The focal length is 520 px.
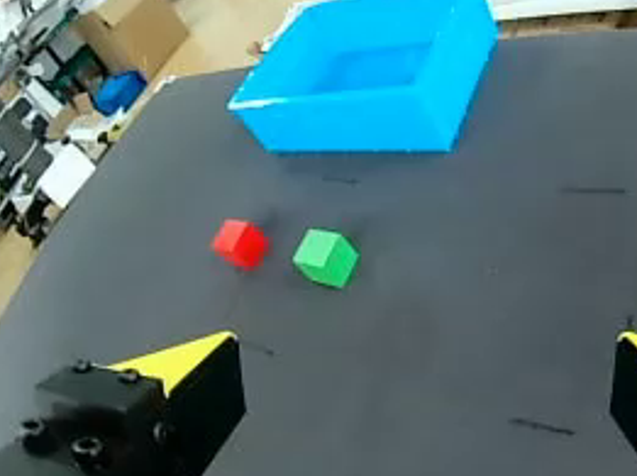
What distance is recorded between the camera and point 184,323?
46.2 centimetres

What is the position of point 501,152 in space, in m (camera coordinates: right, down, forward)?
(0.138, -0.064, 0.370)

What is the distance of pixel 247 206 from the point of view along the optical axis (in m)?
0.510

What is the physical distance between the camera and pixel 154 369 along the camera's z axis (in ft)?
0.324

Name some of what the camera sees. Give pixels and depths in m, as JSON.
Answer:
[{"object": "red cube", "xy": [240, 242], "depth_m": 0.440}]

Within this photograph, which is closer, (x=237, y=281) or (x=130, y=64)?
(x=237, y=281)

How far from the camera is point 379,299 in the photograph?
0.358m

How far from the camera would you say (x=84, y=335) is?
547mm

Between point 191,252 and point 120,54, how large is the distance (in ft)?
10.521

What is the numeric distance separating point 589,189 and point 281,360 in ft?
0.815

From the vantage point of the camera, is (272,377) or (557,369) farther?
(272,377)

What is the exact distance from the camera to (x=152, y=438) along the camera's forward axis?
8.2cm

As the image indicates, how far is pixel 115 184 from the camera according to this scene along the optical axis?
0.727m

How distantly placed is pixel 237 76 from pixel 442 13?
1.152ft

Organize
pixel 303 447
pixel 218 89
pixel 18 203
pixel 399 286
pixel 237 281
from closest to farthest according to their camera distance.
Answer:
1. pixel 303 447
2. pixel 399 286
3. pixel 237 281
4. pixel 218 89
5. pixel 18 203

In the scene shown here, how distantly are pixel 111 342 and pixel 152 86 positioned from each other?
295.6 cm

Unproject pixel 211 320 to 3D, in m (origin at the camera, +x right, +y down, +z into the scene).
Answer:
(-0.096, 0.073, 0.444)

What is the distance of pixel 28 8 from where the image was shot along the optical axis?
12.890 feet
